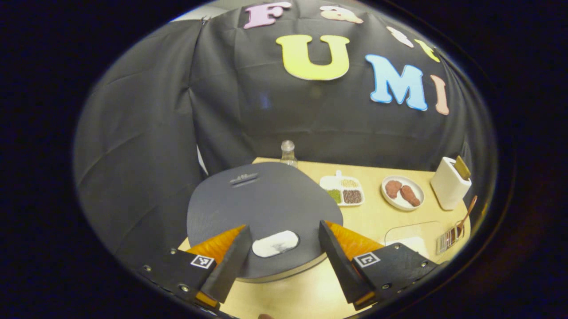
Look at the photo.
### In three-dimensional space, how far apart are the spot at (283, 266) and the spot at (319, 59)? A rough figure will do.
The spot at (283, 266) and the spot at (319, 59) are 76 cm apart.

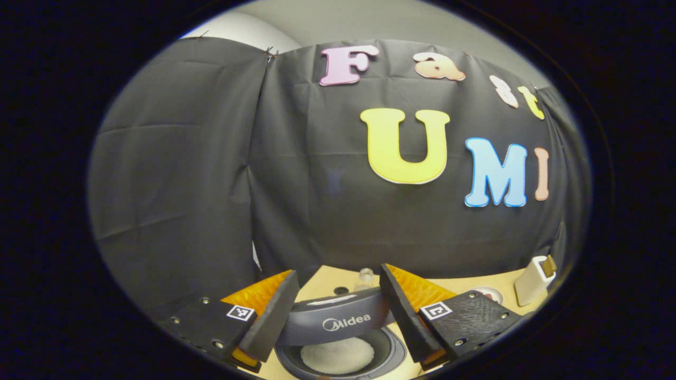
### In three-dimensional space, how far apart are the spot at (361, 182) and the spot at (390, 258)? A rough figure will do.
The spot at (361, 182) and the spot at (390, 258) are 39 cm apart.

